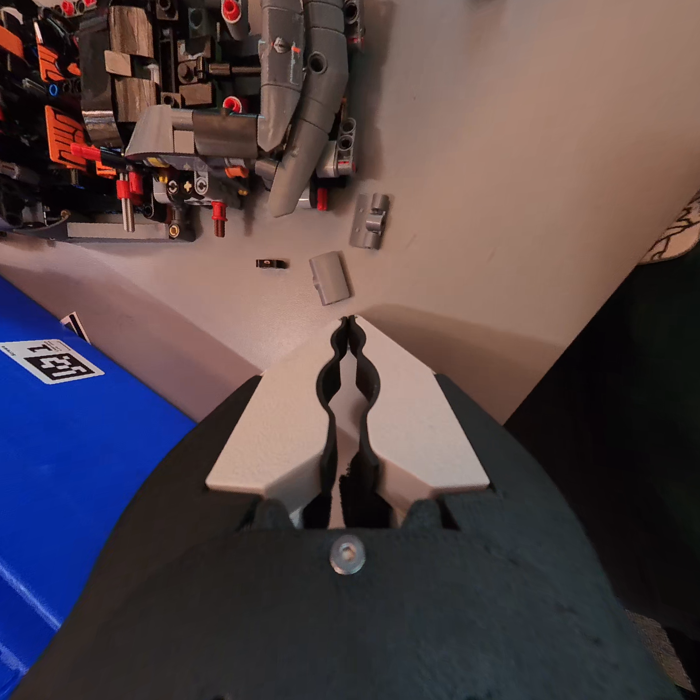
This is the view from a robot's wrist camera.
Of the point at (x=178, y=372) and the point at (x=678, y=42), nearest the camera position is the point at (x=678, y=42).
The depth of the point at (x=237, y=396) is 3.4 in.
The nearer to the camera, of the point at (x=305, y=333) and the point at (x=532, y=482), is the point at (x=532, y=482).
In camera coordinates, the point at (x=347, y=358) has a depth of 6.2 in.
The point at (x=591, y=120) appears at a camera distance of 4.6 in.
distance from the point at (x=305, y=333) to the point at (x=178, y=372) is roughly 3.6 in
